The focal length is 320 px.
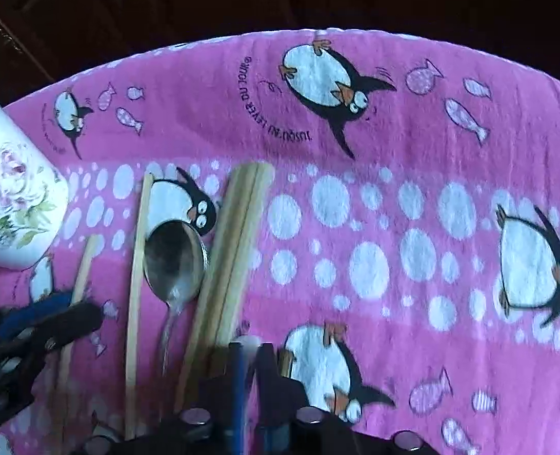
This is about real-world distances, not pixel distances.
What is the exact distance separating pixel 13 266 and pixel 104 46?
68.8 cm

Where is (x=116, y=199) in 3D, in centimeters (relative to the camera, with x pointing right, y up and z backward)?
(-10.3, 2.1, -18.2)

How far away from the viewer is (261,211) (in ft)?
0.506

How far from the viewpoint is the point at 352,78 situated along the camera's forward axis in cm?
13.7

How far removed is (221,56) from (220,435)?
0.173 meters

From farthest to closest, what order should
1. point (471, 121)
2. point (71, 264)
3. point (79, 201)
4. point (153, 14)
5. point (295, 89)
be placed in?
point (153, 14)
point (79, 201)
point (71, 264)
point (295, 89)
point (471, 121)

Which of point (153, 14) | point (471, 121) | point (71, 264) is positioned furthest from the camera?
point (153, 14)

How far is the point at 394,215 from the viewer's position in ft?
0.448

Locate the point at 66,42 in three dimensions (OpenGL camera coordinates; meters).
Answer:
(-0.519, 0.510, -0.579)

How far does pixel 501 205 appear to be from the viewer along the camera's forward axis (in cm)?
12.0

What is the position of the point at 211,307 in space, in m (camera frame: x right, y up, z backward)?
(-0.030, -0.035, -0.134)

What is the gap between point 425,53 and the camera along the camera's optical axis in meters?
0.127

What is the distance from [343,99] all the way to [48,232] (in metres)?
0.207

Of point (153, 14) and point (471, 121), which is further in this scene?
point (153, 14)

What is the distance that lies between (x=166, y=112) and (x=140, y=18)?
59.0cm

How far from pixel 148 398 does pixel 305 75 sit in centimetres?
17.2

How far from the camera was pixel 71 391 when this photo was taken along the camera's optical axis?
13.0 cm

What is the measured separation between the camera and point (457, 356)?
11.0 centimetres

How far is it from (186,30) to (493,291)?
709 mm

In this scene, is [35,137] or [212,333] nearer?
[212,333]

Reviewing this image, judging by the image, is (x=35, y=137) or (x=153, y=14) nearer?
(x=35, y=137)

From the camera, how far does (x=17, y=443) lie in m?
0.115

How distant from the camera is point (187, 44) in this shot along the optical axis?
167 mm
